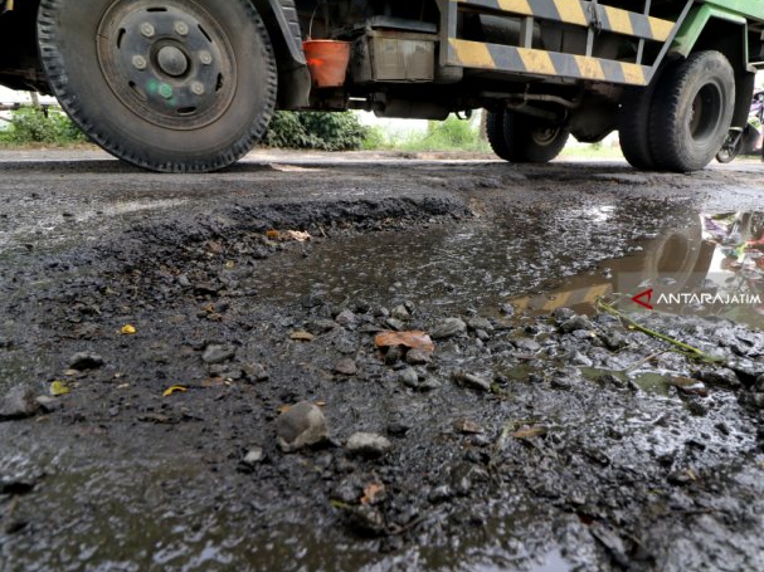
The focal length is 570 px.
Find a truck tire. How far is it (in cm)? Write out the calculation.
Location: (692, 112)
Endpoints: (671, 170), (714, 52)
Span in pixels = √((714 − 671)² + (170 − 52)²) = 126 px
Actual span ≈ 77.9 cm
Depth = focal length × actual span ÷ span in pixels = 570 × 77.9 ÷ 126 = 352.4 cm
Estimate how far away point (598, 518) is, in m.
1.272
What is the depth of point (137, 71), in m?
2.334
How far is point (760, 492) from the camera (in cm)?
130.7
